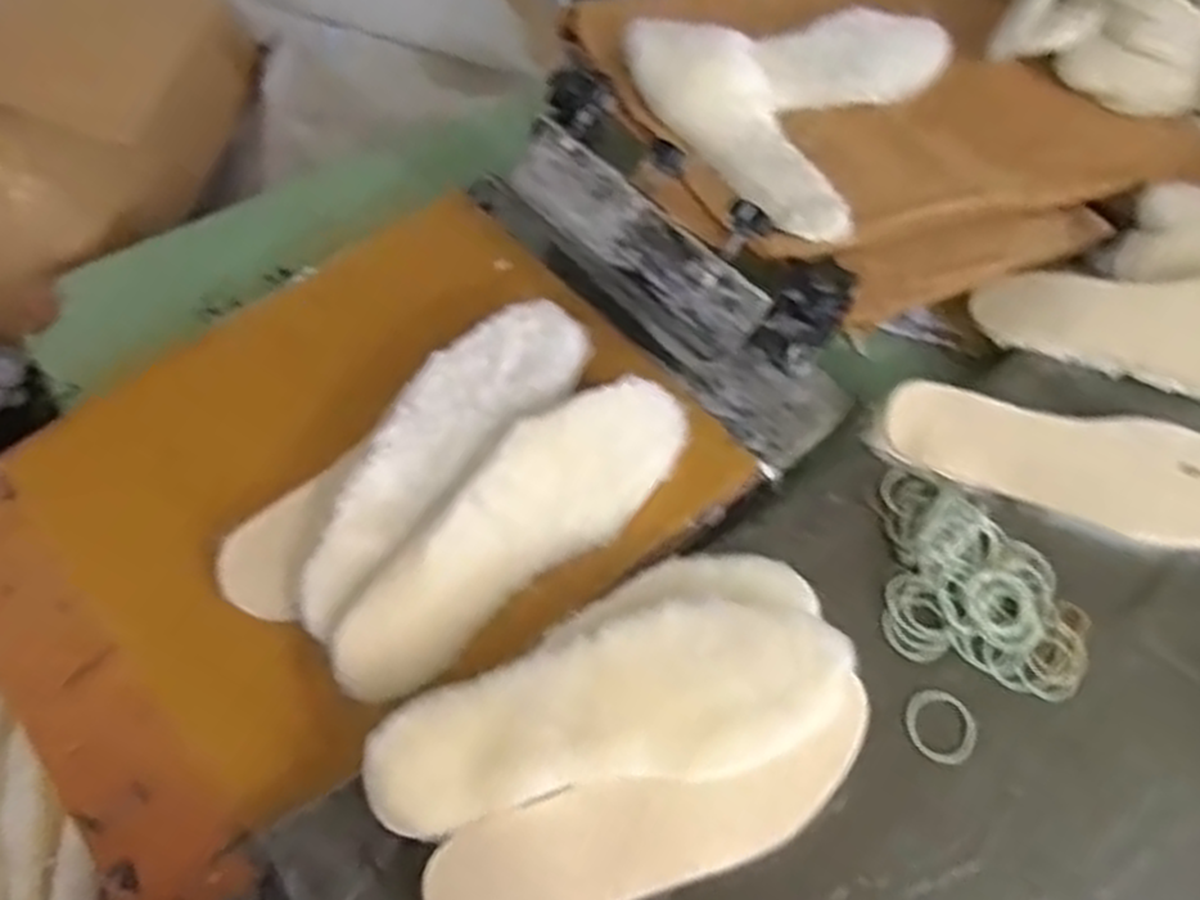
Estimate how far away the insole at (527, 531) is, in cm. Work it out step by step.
Endpoints: (653, 383), (363, 702)
True span ≈ 28.0 cm
Span in the image = sqrt((653 - 363)^2 + (702 - 383)^2) = 431 px
Focal length ≈ 980 px
Depth = focal length * true span / span in the image = 980 * 28.0 / 431 = 63.7 cm
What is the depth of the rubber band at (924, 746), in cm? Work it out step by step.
Endpoints: (940, 689), (940, 764)
True span ≈ 4.7 cm
Span in the image = 764 - 689 = 75 px
Depth = focal length * true span / span in the image = 980 * 4.7 / 75 = 61.4 cm
